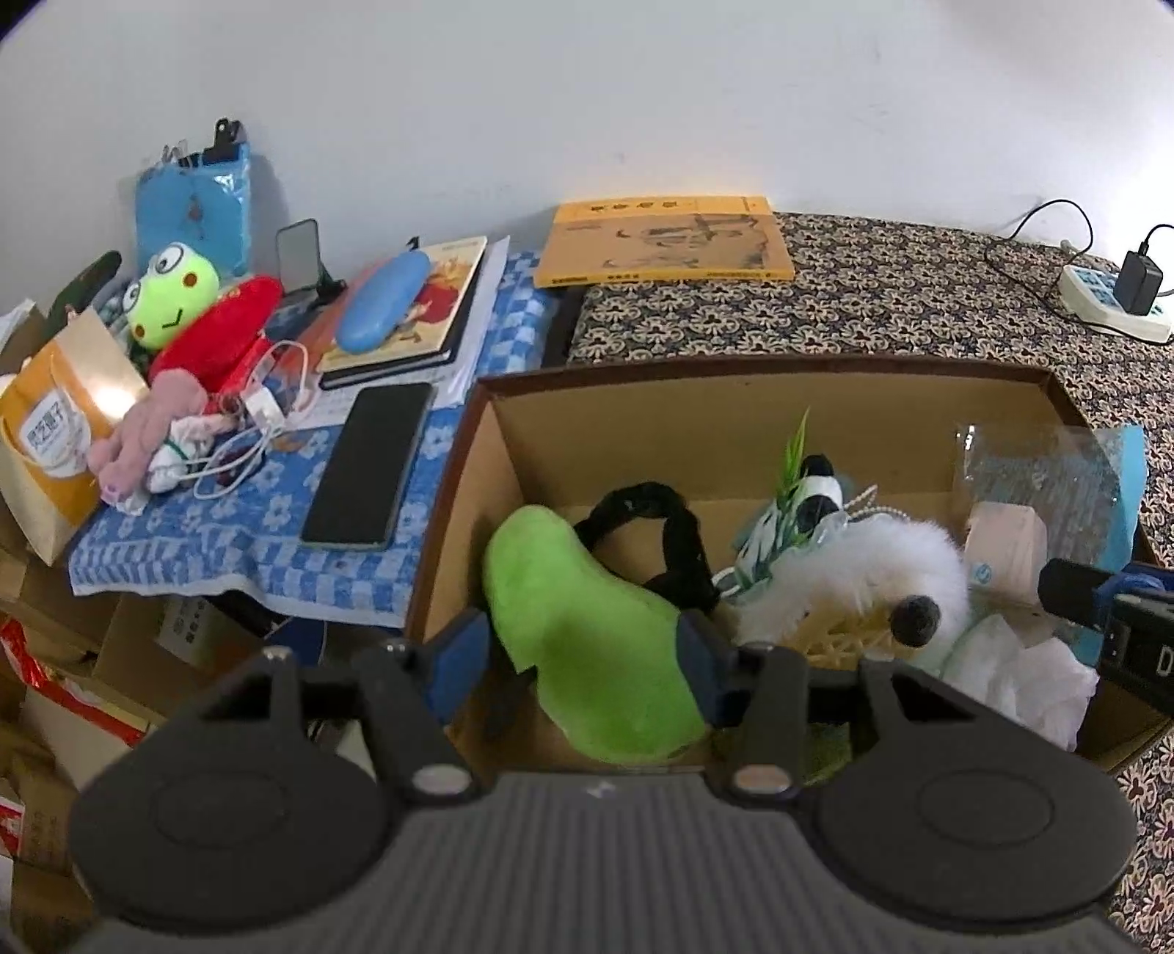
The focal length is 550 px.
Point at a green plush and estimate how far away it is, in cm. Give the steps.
Position in the image: (601, 637)
Opposite edges: (537, 671), (654, 594)
Apparent size = √((654 − 537)² + (671 − 594)²) = 140 px
Physical size ≈ 5.9 cm
Depth = focal length × physical size ÷ apparent size = 550 × 5.9 ÷ 140 = 23.2 cm
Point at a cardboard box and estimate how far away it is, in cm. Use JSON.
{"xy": [706, 428], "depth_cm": 28.7}
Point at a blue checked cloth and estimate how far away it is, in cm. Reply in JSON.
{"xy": [185, 544], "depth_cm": 38.2}
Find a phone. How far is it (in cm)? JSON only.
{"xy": [360, 492], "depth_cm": 38.0}
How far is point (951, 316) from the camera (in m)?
0.43
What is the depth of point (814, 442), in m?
0.29
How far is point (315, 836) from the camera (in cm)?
4.5
